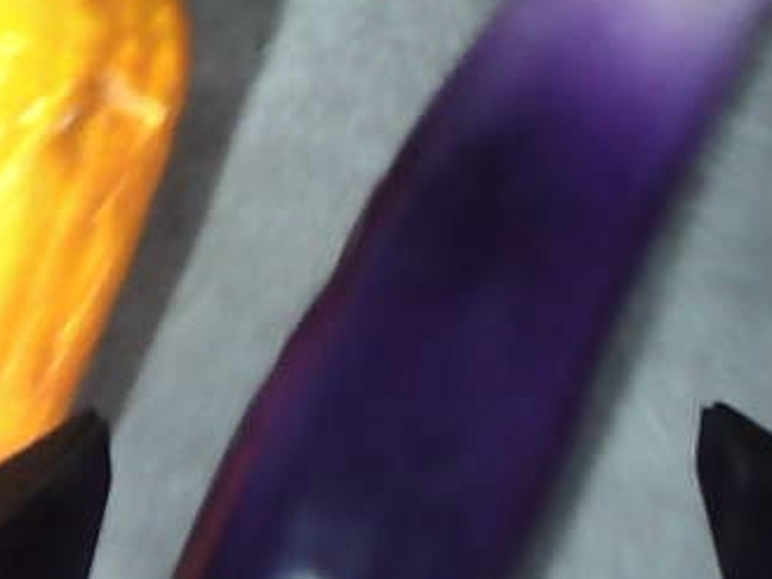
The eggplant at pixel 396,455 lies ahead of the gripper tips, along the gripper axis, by 22 millimeters.
